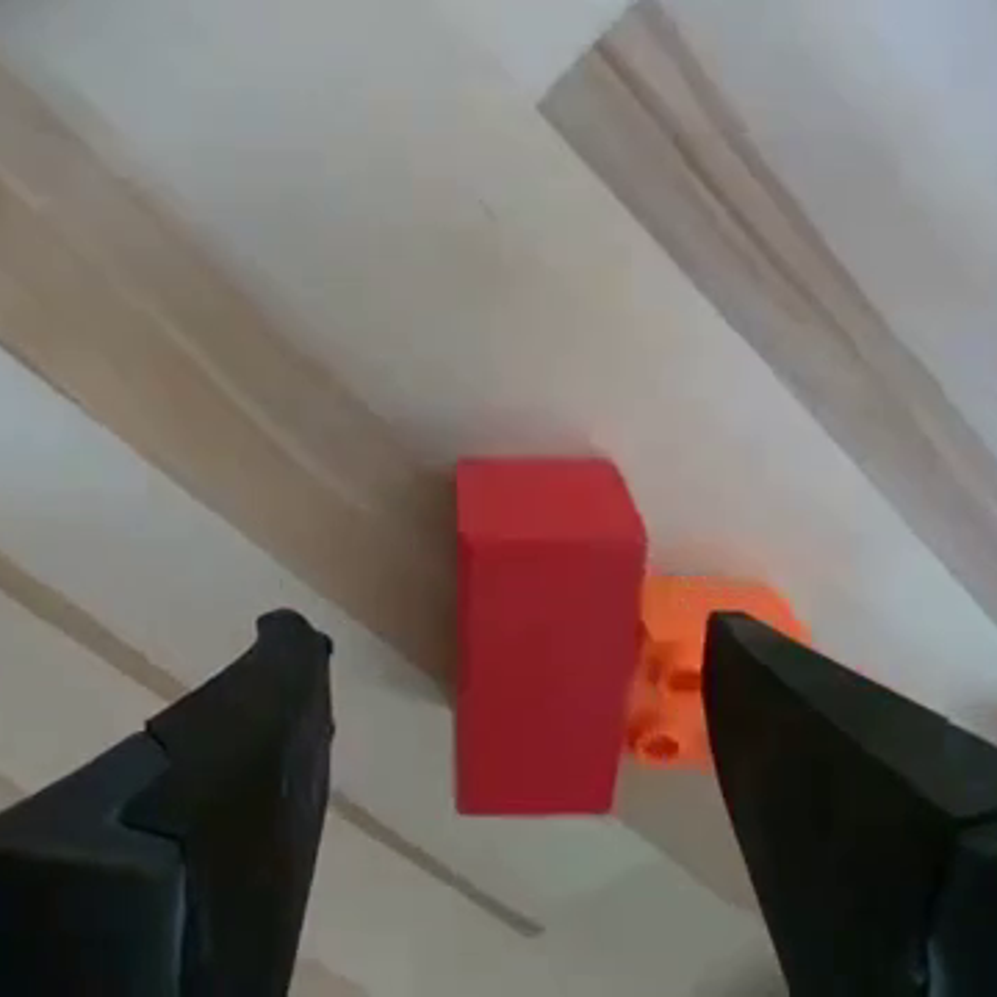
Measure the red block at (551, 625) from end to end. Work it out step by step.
Real size: about 6.2 cm
Endpoints: (551, 461), (551, 812)
Apparent size = 812 - 461 = 351 px
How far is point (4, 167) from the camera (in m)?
0.141
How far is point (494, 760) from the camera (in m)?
0.156
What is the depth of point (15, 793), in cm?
20.6
